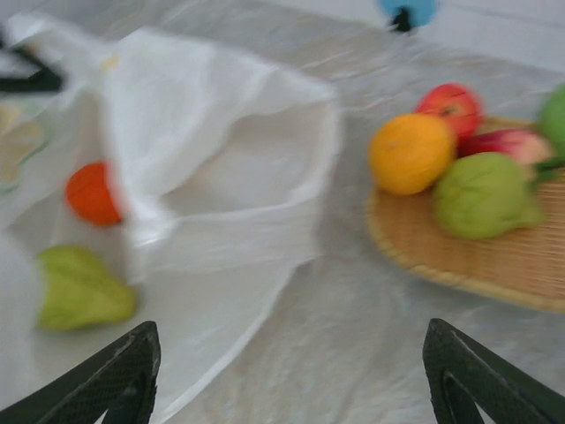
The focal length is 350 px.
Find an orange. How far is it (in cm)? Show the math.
Location: (93, 193)
Edge pixels: (81, 168), (98, 225)
Apparent size = sqrt((98 - 81)^2 + (225 - 168)^2) = 59 px
Actual size: about 5.7 cm
Distance from the camera = focal length * actual size / apparent size = 350 * 5.7 / 59 = 33.8 cm
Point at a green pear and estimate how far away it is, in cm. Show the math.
Location: (84, 286)
Edge pixels: (87, 249), (88, 326)
Apparent size = sqrt((88 - 87)^2 + (326 - 249)^2) = 77 px
Actual size: about 6.3 cm
Distance from the camera = focal length * actual size / apparent size = 350 * 6.3 / 77 = 28.6 cm
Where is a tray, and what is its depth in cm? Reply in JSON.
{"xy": [494, 256], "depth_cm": 28.5}
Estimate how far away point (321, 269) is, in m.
0.307
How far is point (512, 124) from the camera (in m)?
0.348
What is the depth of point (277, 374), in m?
0.264
